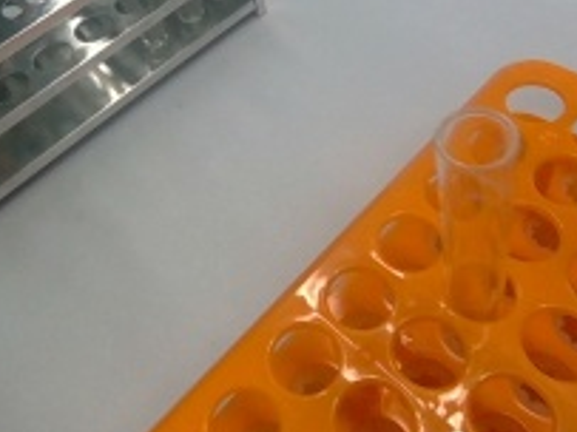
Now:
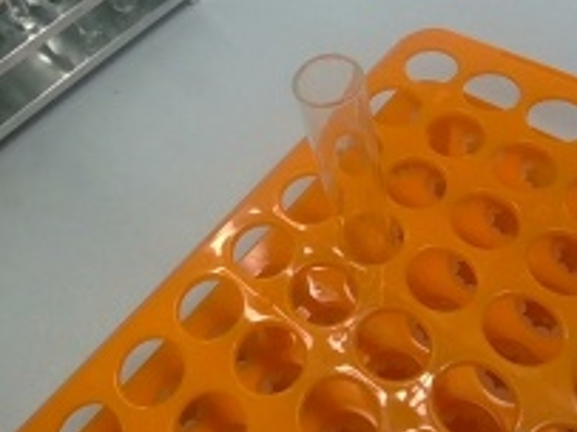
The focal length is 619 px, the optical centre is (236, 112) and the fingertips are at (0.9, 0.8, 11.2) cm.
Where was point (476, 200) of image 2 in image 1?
out of view
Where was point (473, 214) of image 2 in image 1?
out of view
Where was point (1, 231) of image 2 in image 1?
[60, 250]
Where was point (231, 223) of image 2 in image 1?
[325, 264]
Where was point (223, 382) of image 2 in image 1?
out of view
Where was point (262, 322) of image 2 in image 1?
[363, 381]
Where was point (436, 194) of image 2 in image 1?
[543, 244]
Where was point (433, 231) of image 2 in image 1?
[549, 290]
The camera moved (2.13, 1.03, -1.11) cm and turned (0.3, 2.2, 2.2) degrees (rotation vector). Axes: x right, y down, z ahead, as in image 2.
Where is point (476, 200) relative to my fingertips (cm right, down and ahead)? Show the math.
Match in image 1: out of view, so can't triangulate
Depth ≈ 17.9 cm
Right of the camera = (x - centre x) * depth / focal length = (476 - 236) * 17.9 / 619 = 6.9 cm
Down from the camera = (y - centre y) * depth / focal length = (200 - 112) * 17.9 / 619 = 2.5 cm
Offset = (right, down, depth) - fingertips = (6.9, 2.5, 17.9) - (0.9, 0.8, 11.2) = (6.0, 1.7, 6.7) cm
Would closing now pinch that exact spot? no
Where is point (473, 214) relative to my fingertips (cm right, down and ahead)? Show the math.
Match in image 1: out of view, so can't triangulate
Depth ≈ 17.8 cm
Right of the camera = (x - centre x) * depth / focal length = (473 - 236) * 17.8 / 619 = 6.8 cm
Down from the camera = (y - centre y) * depth / focal length = (214 - 112) * 17.8 / 619 = 2.9 cm
Offset = (right, down, depth) - fingertips = (6.8, 2.9, 17.8) - (0.9, 0.8, 11.2) = (5.9, 2.1, 6.6) cm
Would closing now pinch that exact spot? no
